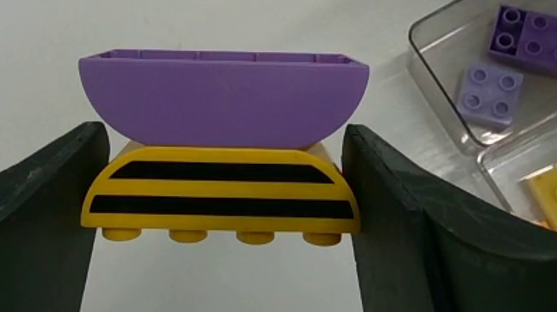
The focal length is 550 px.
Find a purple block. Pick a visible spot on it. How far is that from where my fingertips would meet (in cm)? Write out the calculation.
Where the fingertips would meet: at (222, 136), depth ~ 14.9 cm
Purple block: at (207, 99), depth ~ 11.9 cm
Ahead = object depth - fingertip depth = 11.9 - 14.9 = -3.0 cm
Right of the fingertips ~ -0.2 cm
Down from the fingertips ~ -1.1 cm
Total distance = sqrt(ahead**2 + right**2 + down**2) = sqrt((-3.0)**2 + (-0.2)**2 + (-1.1)**2) = 3.2 cm
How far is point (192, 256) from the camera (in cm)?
36.0
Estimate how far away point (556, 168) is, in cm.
30.9
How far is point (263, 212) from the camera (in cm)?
12.3
